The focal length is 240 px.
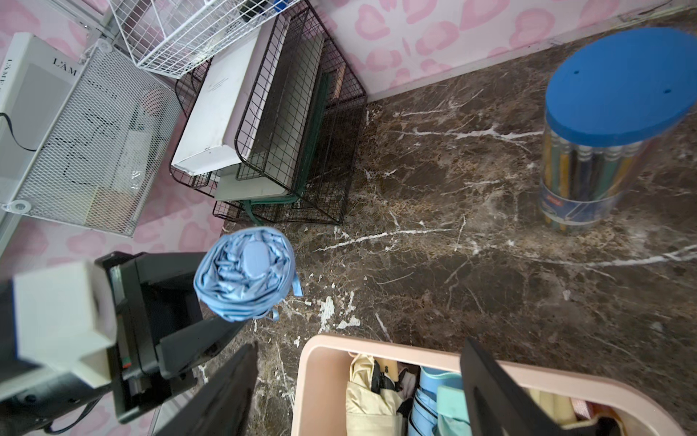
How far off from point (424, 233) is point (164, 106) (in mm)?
663

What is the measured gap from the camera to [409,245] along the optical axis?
40.4 cm

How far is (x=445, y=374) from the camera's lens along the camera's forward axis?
0.869 feet

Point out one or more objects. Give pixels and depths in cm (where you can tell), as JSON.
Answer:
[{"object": "clear pencil jar", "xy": [604, 132]}, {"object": "held umbrella", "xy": [246, 273], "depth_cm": 14.5}]

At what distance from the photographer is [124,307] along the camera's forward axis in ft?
0.52

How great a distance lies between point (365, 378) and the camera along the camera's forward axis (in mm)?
277

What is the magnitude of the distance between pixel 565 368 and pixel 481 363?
0.29 m

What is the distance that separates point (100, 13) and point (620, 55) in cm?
88.3

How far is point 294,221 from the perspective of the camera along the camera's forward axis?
1.816 ft

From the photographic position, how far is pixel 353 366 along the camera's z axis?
0.29m

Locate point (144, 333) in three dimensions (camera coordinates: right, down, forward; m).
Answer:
(-0.127, 0.068, 0.154)

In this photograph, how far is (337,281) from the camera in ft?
1.52

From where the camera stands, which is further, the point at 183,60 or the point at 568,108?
the point at 183,60

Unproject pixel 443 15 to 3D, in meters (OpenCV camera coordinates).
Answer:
(0.160, -0.312, 0.400)

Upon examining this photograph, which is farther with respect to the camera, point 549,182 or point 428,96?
point 428,96

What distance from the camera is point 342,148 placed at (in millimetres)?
564

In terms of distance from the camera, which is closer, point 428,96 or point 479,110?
point 479,110

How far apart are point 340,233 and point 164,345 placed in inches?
14.20
